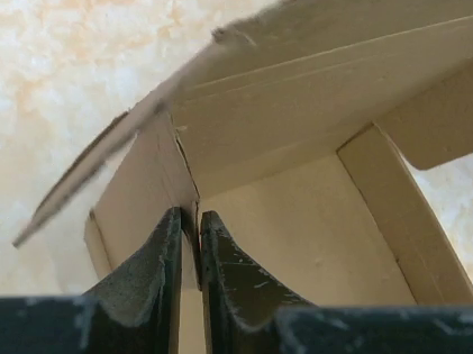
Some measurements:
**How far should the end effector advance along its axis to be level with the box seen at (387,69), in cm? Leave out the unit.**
10.0

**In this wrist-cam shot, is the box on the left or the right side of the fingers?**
right

